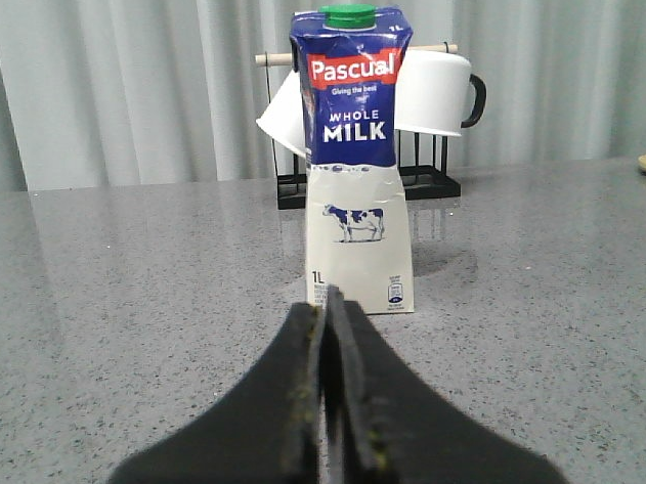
Compare the depth of the point at (593, 108) and the point at (32, 404); which is closer to the camera?
Answer: the point at (32, 404)
How far back from the lens is the point at (602, 149)? Answer in cm.
Answer: approx. 77.7 cm
depth from camera for the point at (512, 26)
Answer in cm.
Answer: approx. 72.2 cm
Which is at less depth: the point at (95, 295) or the point at (486, 113)?
Answer: the point at (95, 295)
Say the depth of the point at (248, 128). Answer in cm.
Answer: approx. 76.5 cm
Could you tell me how far apart the point at (486, 113) and the point at (32, 404) really are? Answer in cm.
Answer: approx. 70.0 cm
